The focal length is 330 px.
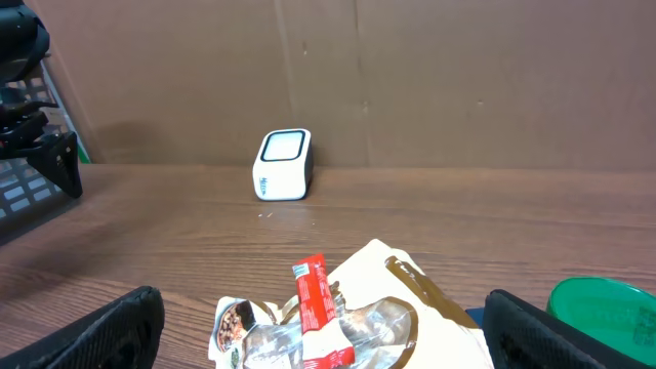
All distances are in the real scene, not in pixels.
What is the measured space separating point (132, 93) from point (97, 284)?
531 millimetres

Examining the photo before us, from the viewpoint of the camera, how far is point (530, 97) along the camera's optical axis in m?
0.504

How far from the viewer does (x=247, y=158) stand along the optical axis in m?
0.747

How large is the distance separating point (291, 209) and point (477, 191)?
0.289 m

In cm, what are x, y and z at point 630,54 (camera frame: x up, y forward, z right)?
(17.2, 44.3, 41.0)

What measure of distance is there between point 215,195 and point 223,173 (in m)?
0.105

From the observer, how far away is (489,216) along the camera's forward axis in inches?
17.41

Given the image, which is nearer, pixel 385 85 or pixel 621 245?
pixel 621 245

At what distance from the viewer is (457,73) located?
1.719ft

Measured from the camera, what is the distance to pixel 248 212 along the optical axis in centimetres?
54.2

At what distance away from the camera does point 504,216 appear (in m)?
0.438

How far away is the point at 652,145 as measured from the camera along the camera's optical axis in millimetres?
479

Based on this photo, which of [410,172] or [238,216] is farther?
[410,172]

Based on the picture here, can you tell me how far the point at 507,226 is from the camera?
41.9cm

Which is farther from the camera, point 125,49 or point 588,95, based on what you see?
point 125,49

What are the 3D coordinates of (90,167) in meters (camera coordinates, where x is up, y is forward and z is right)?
(0.041, 0.886, -0.631)

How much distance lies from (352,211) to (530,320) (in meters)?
0.426

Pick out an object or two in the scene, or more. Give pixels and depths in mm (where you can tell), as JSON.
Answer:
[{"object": "cream pouch", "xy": [431, 297]}, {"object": "white barcode scanner", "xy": [282, 163], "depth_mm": 546}, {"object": "red packet", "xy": [320, 314], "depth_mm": 246}, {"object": "green-lidded jar", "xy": [606, 306], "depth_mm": 200}, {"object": "brown cardboard wall", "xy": [411, 71], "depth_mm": 546}]
